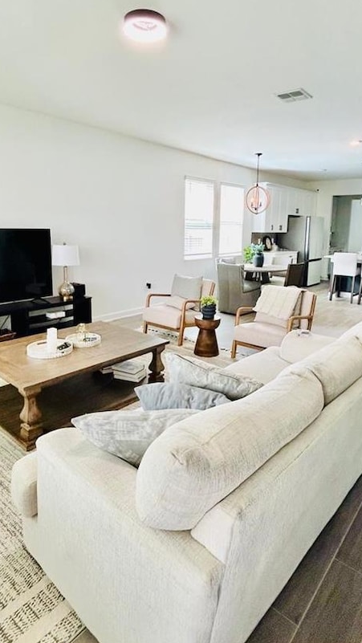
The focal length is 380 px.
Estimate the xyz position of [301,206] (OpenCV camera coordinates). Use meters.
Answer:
(3.13, -3.02, 9.54)

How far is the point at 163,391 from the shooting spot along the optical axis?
1.58 metres

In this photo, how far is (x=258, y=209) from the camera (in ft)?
19.9

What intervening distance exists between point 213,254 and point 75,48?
5.21m

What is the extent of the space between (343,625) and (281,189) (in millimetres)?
8460

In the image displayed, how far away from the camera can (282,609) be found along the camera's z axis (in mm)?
1562

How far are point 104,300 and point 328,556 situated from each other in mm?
4379

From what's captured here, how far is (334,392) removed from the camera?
1549 millimetres

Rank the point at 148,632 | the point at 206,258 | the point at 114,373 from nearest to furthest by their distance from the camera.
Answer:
the point at 148,632 → the point at 114,373 → the point at 206,258

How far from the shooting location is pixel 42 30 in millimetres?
2358

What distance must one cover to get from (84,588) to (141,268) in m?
5.03

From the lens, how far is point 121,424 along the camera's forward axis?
1319 millimetres

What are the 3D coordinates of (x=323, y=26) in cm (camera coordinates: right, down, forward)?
(93, -192, 228)

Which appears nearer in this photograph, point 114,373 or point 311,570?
point 311,570

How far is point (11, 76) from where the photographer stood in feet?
10.4

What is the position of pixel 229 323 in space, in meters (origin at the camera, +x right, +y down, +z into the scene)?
(0.72, 0.01, 5.68)

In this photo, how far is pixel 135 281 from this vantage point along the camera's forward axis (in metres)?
5.97

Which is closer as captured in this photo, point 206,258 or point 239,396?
point 239,396

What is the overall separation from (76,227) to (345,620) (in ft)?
15.2

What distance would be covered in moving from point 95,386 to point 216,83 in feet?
9.39

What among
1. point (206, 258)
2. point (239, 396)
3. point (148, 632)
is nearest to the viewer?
point (148, 632)

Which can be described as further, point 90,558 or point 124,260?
point 124,260

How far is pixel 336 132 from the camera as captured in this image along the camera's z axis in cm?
479
